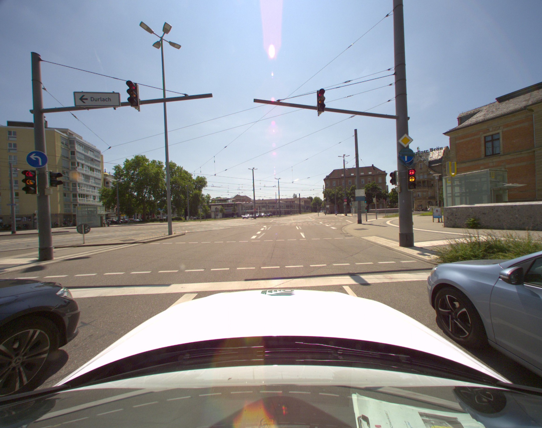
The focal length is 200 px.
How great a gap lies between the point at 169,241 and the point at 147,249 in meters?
2.65

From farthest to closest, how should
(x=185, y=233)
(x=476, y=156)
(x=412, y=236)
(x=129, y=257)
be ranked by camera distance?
(x=476, y=156) > (x=185, y=233) > (x=412, y=236) > (x=129, y=257)

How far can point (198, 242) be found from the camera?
11.2 meters

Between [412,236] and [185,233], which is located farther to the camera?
[185,233]

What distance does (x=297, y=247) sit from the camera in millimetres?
9051

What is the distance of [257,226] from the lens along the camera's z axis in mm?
22560

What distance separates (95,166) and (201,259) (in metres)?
76.1

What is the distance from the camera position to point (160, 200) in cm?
6351

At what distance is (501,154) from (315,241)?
89.6 ft

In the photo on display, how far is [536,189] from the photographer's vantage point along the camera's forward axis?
20406 mm

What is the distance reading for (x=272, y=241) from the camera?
11036 mm

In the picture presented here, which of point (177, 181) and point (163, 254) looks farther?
point (177, 181)

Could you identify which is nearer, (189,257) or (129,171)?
(189,257)

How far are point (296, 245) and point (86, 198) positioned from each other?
70.7 meters

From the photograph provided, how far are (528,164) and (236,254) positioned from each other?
31434 millimetres

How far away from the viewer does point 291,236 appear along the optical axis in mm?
13568

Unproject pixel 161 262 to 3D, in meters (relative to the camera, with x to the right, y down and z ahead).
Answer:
(-3.70, 1.60, 6.64)

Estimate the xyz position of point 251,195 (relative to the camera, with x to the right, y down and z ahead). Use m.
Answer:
(-5.95, -4.28, 52.06)

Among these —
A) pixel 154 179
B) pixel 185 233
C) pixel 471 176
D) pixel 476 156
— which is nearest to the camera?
pixel 185 233

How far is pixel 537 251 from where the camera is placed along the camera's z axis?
69.0 inches

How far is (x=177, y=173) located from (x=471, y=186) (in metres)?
70.5

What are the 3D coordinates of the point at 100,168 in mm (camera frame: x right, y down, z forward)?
(-56548, -14337, 65782)

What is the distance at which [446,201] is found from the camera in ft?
65.9
